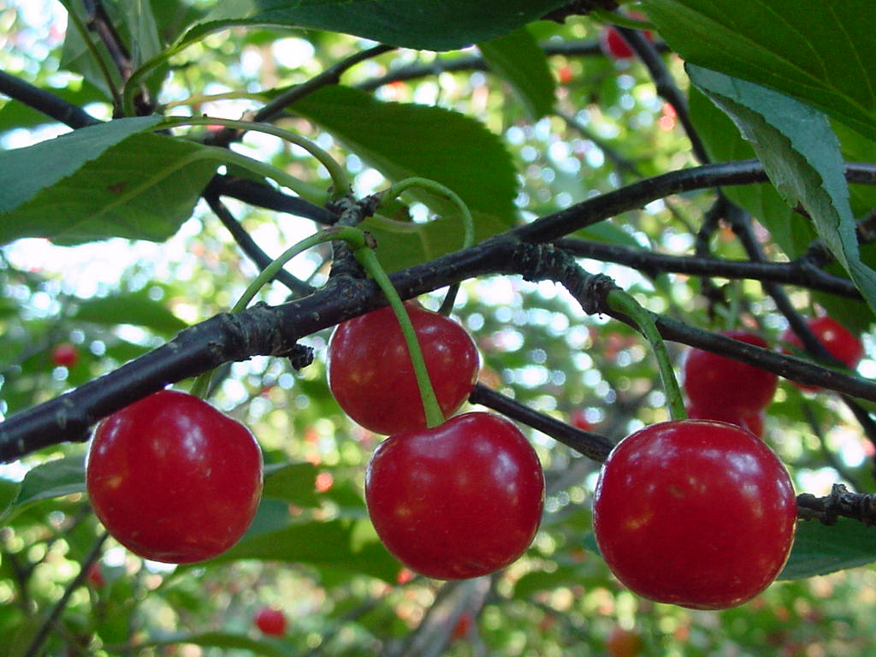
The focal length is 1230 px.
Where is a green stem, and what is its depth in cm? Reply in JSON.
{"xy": [281, 134], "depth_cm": 14.3}
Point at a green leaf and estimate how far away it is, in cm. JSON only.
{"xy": [424, 158], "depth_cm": 17.9}
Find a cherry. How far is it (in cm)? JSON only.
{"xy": [695, 514], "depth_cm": 12.2}
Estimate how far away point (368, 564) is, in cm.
22.8
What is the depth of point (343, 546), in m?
0.220
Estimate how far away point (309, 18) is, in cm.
13.7
